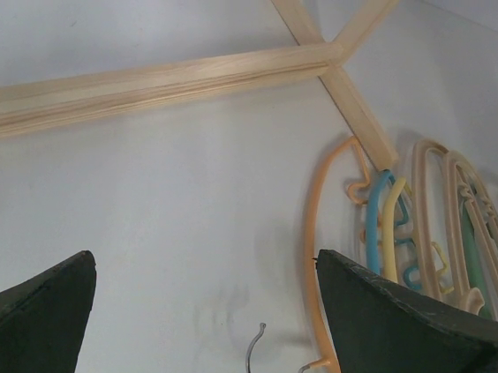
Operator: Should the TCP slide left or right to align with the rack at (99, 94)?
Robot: Left.
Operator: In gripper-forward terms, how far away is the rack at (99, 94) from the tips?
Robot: 18.0 centimeters.
